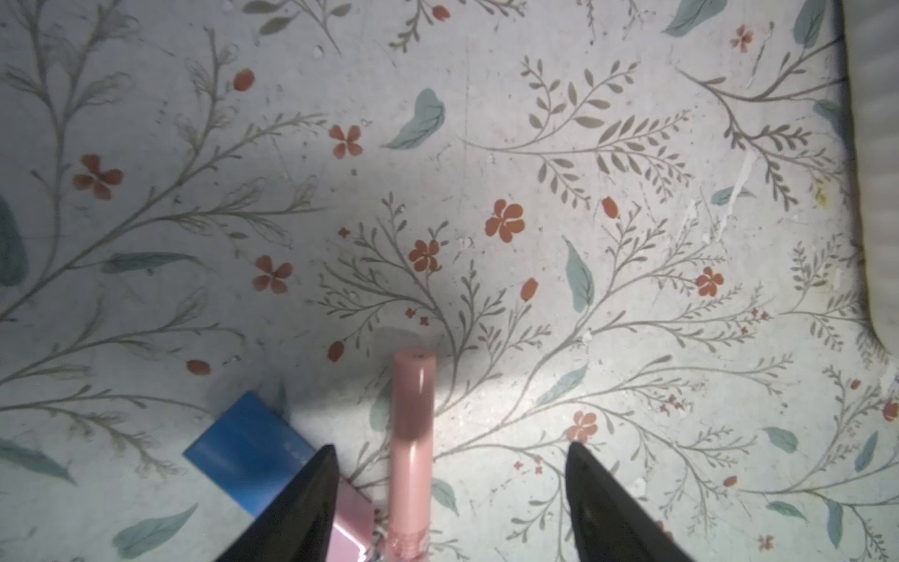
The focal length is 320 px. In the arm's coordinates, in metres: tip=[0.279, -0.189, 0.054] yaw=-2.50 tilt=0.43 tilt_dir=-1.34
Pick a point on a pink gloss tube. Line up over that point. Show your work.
Pink gloss tube: pixel (413, 361)
Where the gripper would land: (434, 408)
Offset right in the picture ≈ -0.008 m
Offset up in the picture ≈ 0.019 m
Picture right, in the arm's axes = (cos(yaw), sin(yaw)) = (cos(-2.50), sin(-2.50)) = (-0.801, -0.598)
Picture up, in the arm's axes = (-sin(yaw), cos(yaw)) = (0.598, -0.801)
Move = offset right × picture right + offset up × picture up = -0.008 × (-0.801, -0.598) + 0.019 × (0.598, -0.801) = (0.018, -0.010) m
New position = tip + move = (0.279, -0.189) + (0.018, -0.010) = (0.297, -0.199) m
Length of the move = √(0.018² + (-0.010)²) = 0.021 m
Already lined up (within 0.02 m)? 0.021 ≥ 0.02, so no
